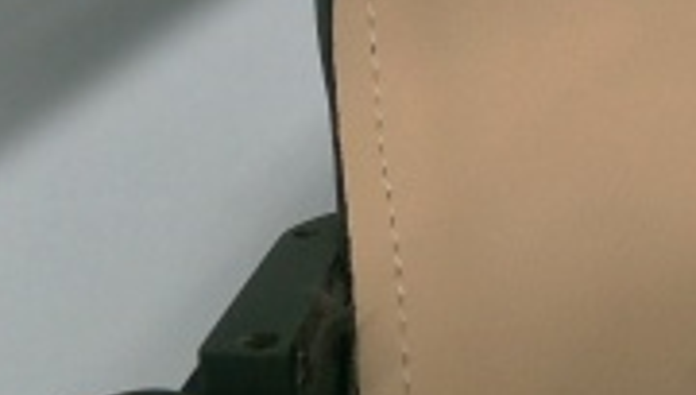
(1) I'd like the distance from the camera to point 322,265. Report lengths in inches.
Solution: 3.6
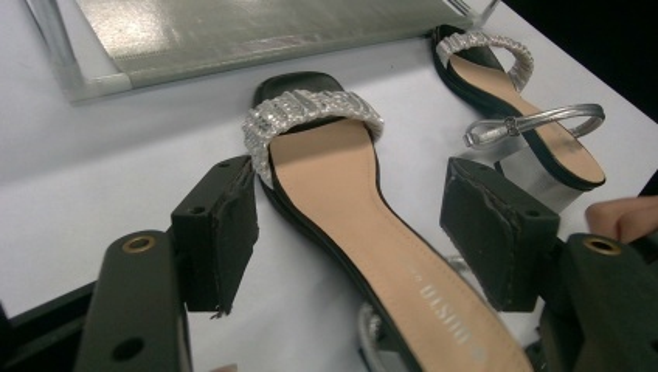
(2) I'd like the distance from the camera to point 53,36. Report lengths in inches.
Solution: 6.9
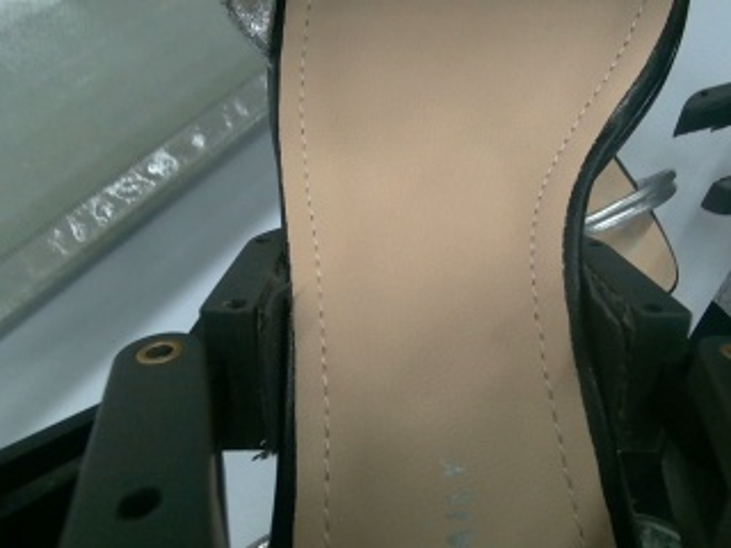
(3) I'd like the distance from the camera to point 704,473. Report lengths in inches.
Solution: 2.5
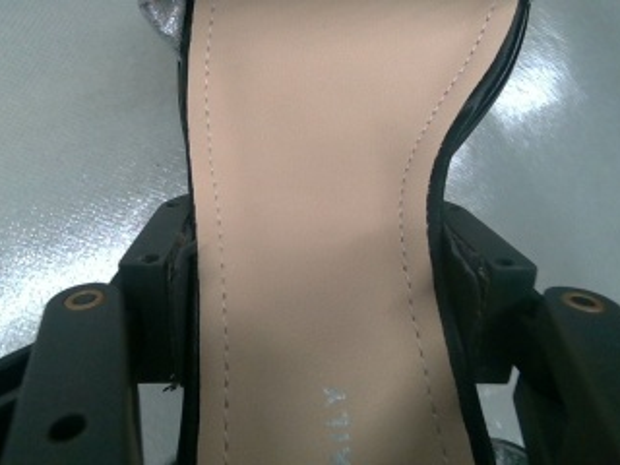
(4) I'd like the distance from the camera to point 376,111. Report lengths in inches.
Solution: 3.4
